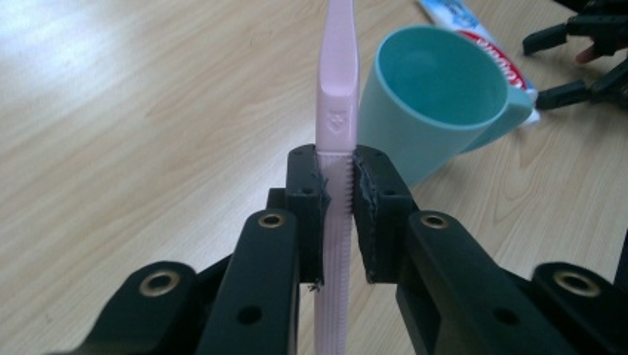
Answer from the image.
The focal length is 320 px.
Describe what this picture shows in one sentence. A black gripper holds a pink toothbrush-like handle above a light wooden surface, with a teal cup, a toothpaste tube and part of another black gripper nearby.
Could you tell me how far apart point (159,77) and the pink toothbrush @ (336,111) really are? Round it. 26 centimeters.
Give me the range from the camera to point (424,157). Round it. 21 centimeters.
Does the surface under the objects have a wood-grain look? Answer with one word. Yes
Where along the depth axis is the pink toothbrush @ (336,111), counting from the camera? Round it. 9 centimeters.
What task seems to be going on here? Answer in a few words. Handling a pink toothbrush
